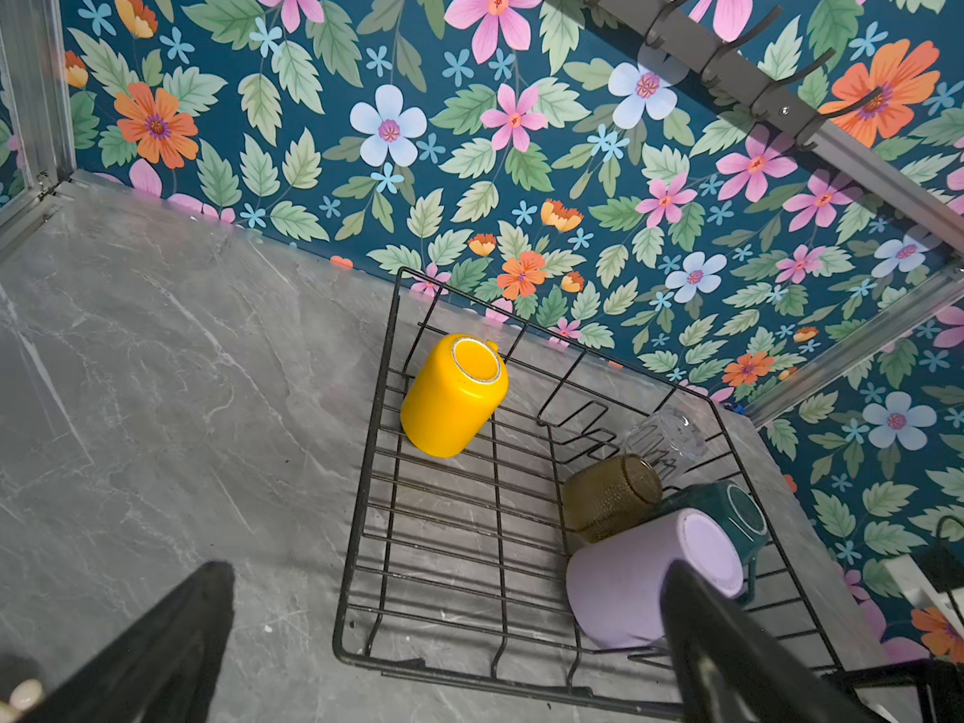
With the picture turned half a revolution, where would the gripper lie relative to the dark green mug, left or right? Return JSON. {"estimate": "right"}
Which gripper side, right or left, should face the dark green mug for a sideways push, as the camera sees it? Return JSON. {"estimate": "right"}
